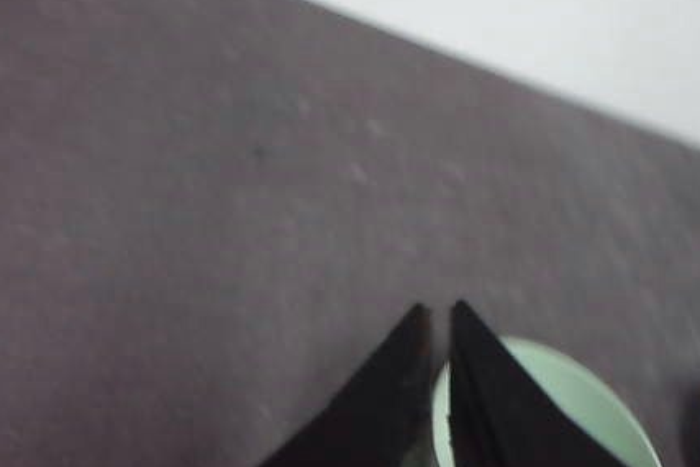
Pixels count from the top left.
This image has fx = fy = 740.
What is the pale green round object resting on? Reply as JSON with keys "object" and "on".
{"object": "pale green round object", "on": "dark greyish-brown surface"}
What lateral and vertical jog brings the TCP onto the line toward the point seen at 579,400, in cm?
right 7.8 cm, then down 21.4 cm
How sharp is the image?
Blurry and low in detail.
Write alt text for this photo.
Dark gripper fingers reach over a pale green round object on a dark greyish-brown surface.
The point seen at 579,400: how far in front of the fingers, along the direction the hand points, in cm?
about 24.3 cm
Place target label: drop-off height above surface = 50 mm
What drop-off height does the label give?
The label gives a drop-off height of 50 mm above the surface.
